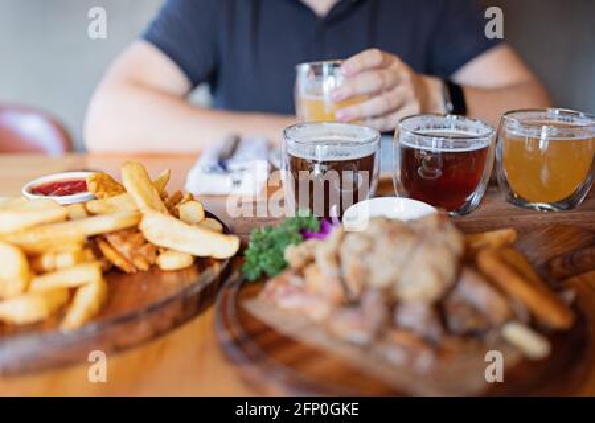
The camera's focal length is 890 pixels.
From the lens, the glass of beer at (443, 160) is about 29.2 in away.
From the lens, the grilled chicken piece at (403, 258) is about 22.4 in away.
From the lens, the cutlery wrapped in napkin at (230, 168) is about 34.5 in away.
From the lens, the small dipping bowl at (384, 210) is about 28.2 in away.
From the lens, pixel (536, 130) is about 29.7 in away.
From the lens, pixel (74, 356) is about 22.4 in away.
